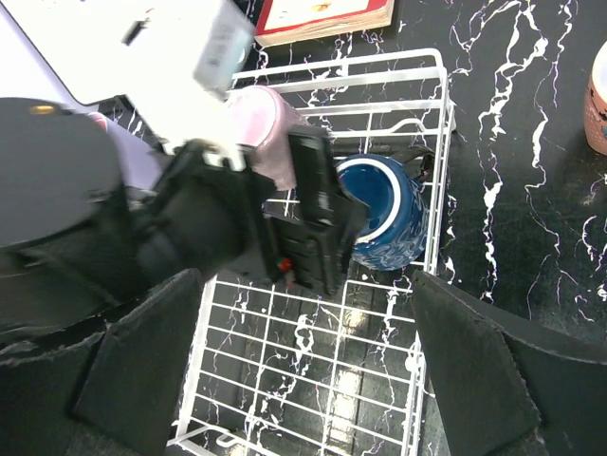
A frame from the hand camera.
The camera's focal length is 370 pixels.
Operator: What translation, in m, carries the fingertip point onto the dark blue mug? Express it along the camera axes: x right, y forward, z up.
Robot: [0.065, 0.132, 0.012]
Operator: What is the vector from the point where the gripper's fingertips close together to the mauve cup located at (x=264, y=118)? Camera axes: x right, y forward, z up. Unit: m.
Robot: [-0.039, 0.204, 0.127]
